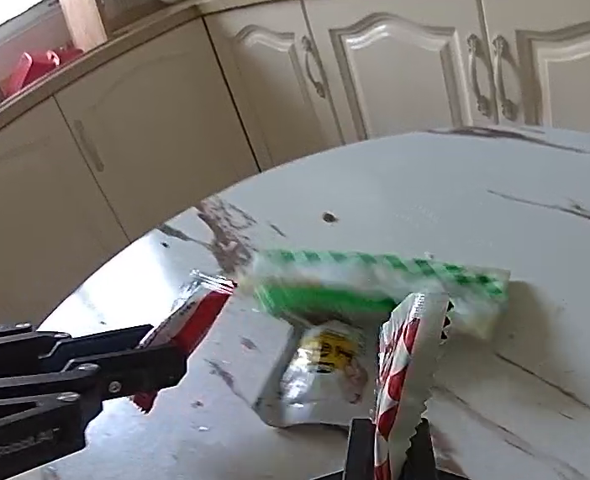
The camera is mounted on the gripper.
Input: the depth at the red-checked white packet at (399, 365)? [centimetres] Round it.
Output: 10 centimetres
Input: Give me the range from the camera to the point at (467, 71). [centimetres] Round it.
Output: 80 centimetres
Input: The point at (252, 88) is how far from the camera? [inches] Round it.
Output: 52 inches
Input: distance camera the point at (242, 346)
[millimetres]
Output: 277 millimetres
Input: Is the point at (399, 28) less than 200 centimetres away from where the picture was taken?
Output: yes
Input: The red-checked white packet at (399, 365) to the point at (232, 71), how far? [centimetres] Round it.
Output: 135 centimetres
